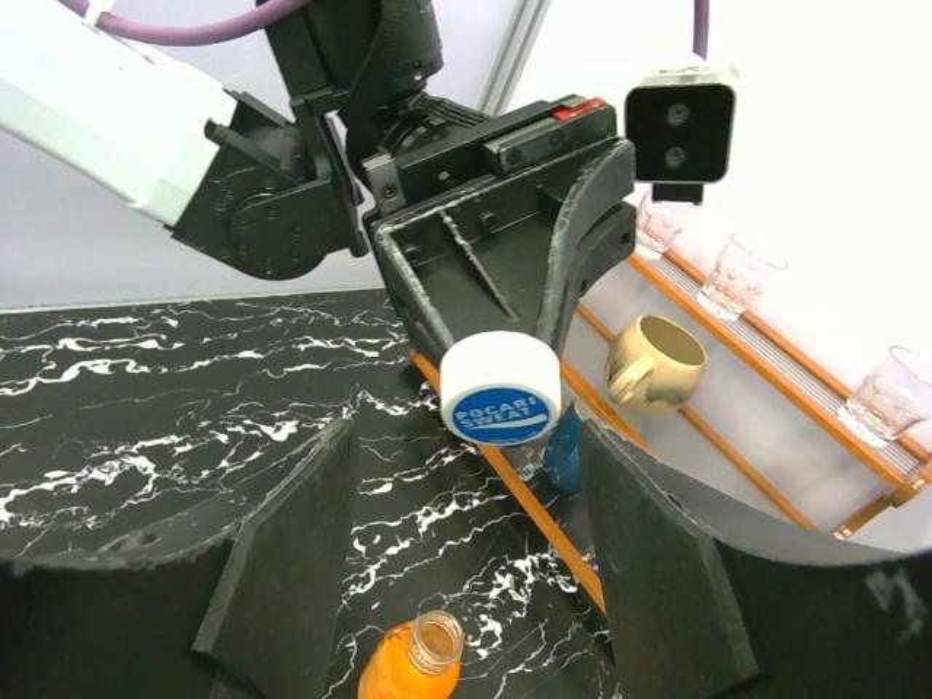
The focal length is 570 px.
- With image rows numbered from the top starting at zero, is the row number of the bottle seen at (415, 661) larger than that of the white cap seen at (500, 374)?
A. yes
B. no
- A
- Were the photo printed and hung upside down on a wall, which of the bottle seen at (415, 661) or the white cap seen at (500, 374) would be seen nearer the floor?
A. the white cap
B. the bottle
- A
